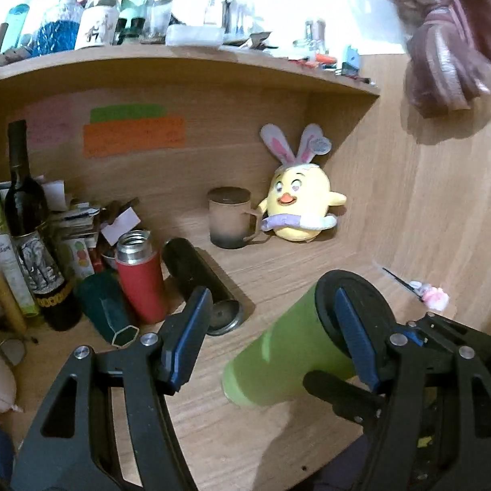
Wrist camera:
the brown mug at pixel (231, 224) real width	10.0 cm
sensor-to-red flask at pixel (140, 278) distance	27.0 cm
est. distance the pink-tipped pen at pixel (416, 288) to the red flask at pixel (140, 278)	47.3 cm
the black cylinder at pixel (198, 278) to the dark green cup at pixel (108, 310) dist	13.6 cm
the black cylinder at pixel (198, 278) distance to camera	33.1 cm
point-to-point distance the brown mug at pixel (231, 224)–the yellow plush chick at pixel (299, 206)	14.6 cm
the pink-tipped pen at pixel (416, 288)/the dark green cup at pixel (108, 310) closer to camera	The dark green cup
